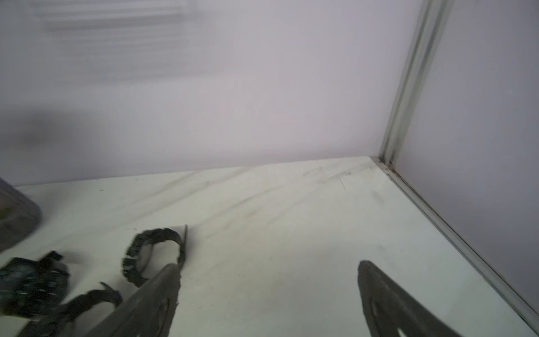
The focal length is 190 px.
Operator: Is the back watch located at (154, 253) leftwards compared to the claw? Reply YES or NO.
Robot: YES
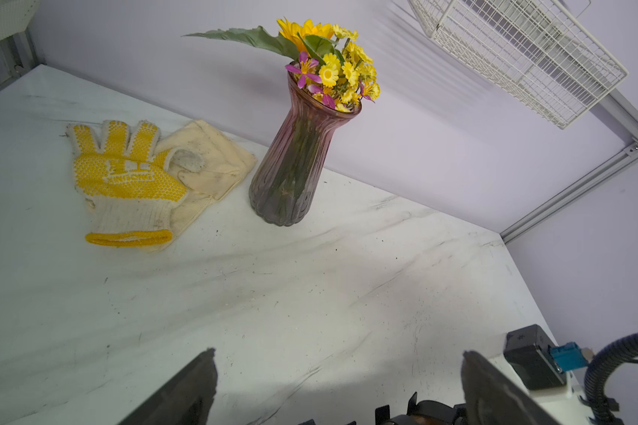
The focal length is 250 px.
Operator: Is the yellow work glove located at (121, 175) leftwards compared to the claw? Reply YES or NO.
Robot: YES
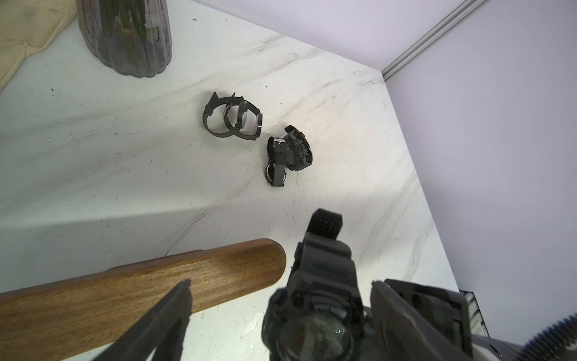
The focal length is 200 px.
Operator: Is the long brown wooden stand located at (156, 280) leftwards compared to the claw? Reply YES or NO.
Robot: YES
